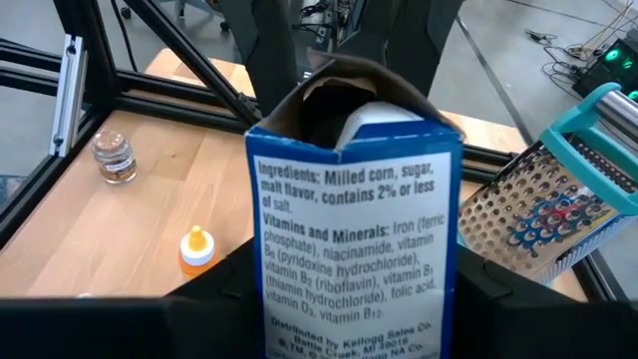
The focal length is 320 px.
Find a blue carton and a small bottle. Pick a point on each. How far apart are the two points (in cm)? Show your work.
Blue carton: pixel (355, 200), depth ≈ 4.9 cm
Small bottle: pixel (112, 149), depth ≈ 37.0 cm
Offset in the image plane ≈ 24.5 cm
Depth offset = 37.0 − 4.9 = 32.1 cm
Straight-line distance = √(offset in the image plane² + depth offset²) = √(24.5² + 32.1²) = 40.4 cm
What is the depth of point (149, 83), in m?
0.514
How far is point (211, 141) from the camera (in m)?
0.487
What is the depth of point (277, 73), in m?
0.090
